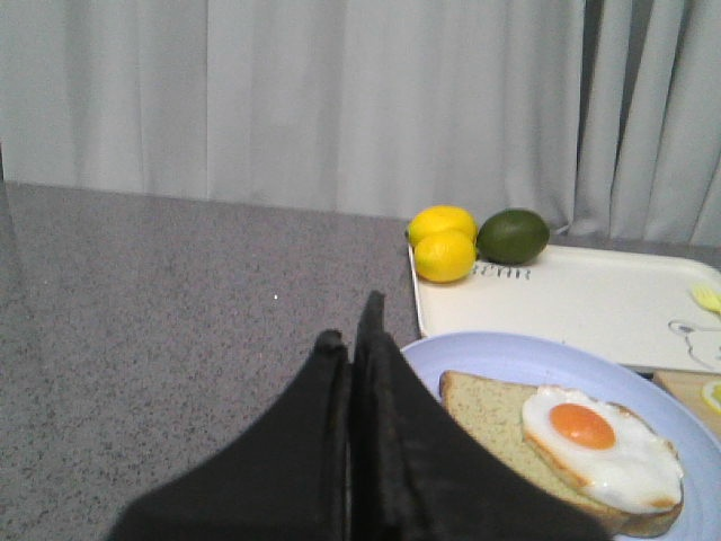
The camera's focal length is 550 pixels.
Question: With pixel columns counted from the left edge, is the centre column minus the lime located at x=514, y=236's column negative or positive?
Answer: Negative

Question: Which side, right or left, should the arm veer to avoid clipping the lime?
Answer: Left

